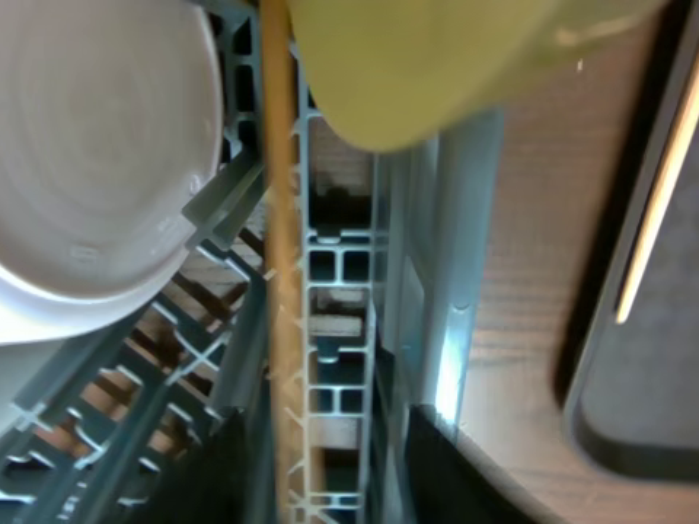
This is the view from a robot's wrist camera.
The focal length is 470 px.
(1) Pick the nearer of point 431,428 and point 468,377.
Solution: point 431,428
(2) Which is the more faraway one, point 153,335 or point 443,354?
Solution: point 153,335
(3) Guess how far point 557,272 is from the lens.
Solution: roughly 0.212 metres
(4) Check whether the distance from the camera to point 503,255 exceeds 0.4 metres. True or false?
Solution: false
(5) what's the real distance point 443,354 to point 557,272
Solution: roughly 0.125 metres
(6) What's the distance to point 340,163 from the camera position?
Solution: roughly 0.187 metres
